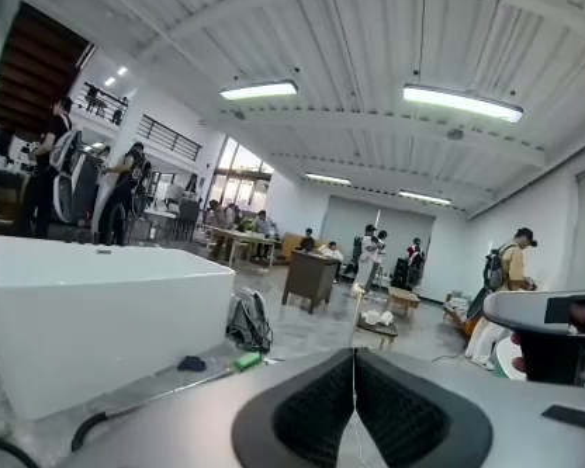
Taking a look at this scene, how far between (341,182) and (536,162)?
3.899 m

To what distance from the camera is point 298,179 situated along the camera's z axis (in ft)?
17.212

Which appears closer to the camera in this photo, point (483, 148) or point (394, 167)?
point (483, 148)

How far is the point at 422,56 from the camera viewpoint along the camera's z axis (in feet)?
4.808

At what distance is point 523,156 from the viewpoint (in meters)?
1.681

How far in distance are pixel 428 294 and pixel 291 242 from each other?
3447 mm

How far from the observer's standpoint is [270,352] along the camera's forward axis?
1.618 metres

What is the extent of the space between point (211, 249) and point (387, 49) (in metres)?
4.409

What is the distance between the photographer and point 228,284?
1.592m

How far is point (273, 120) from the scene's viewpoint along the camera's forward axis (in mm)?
3480

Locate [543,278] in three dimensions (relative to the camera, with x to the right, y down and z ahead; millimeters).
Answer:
(3045, 537, 1445)

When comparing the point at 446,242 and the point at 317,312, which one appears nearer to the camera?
the point at 317,312

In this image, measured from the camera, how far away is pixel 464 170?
120.17 inches

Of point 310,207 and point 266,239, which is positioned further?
point 310,207

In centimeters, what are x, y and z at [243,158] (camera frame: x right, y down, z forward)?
(-125.8, -189.1, 539.8)

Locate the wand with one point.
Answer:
(176, 390)

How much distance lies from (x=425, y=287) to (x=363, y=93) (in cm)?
412.7

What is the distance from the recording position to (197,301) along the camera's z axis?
133.9cm
